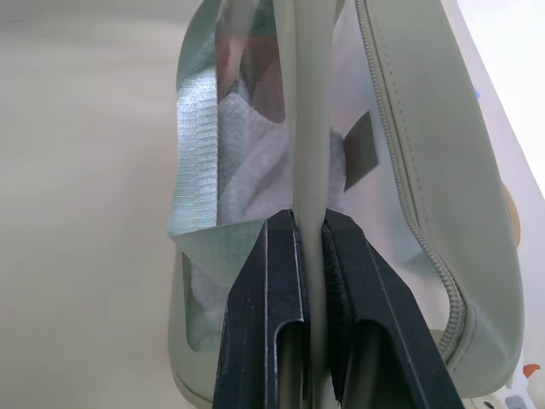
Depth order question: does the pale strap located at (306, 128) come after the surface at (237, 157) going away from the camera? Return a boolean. False
